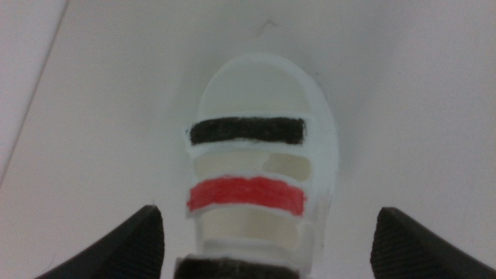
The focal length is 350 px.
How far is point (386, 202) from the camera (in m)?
0.149
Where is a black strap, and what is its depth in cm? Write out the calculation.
Location: (247, 129)
Edges: (190, 131), (304, 129)
Size in the image = √((304 - 190)² + (131 - 129)²) = 114 px
Real size ≈ 4.6 cm
Depth = focal length · real size / size in the image = 350 · 4.6 / 114 = 14.1 cm
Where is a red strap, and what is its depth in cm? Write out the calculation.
Location: (247, 193)
Edges: (189, 192), (306, 197)
Size in the image = √((306 - 189)² + (197 - 192)²) = 117 px
Real size ≈ 4.5 cm
Depth = focal length · real size / size in the image = 350 · 4.5 / 117 = 13.5 cm
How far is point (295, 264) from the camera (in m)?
0.120
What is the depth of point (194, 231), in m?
0.180
